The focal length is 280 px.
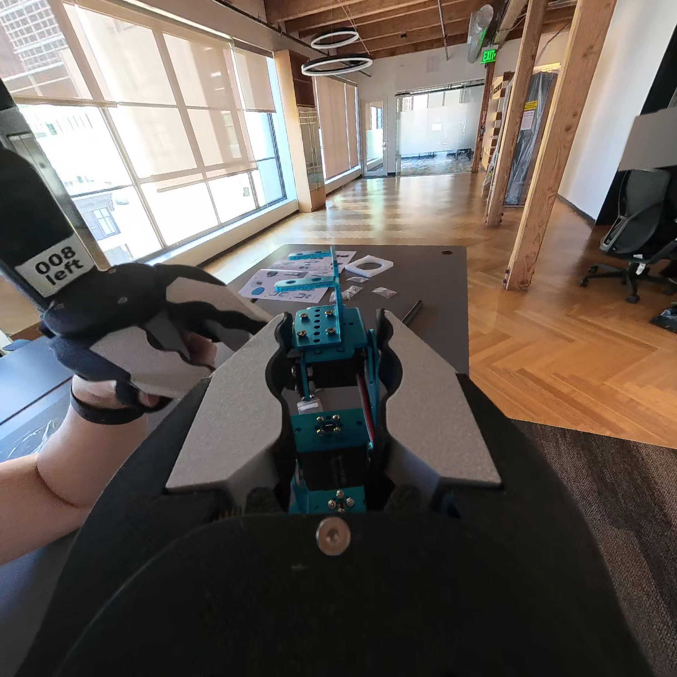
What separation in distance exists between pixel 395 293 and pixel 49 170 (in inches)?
119.79

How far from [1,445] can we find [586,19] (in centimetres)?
329.7

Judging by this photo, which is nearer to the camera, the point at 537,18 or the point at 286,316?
the point at 286,316

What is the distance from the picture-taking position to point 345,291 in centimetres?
83.5

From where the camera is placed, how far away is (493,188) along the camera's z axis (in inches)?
170.47

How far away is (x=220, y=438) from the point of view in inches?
2.85

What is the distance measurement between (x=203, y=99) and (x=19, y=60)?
230.3cm

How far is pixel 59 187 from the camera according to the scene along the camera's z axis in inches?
90.07

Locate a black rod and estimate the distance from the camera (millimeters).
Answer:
(412, 310), 690 millimeters

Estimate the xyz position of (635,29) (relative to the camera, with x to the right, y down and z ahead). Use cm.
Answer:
(385.6, -401.1, 368.2)

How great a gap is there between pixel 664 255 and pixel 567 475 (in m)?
2.28

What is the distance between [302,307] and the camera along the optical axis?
780mm

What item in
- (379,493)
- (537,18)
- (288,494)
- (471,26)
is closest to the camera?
(379,493)

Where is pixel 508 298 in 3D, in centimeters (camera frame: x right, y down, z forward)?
(164.2, -38.7, 274.7)

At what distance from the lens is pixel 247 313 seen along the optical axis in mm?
172

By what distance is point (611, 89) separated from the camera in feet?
13.47

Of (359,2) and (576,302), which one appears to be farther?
(359,2)

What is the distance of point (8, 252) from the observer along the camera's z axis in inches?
6.09
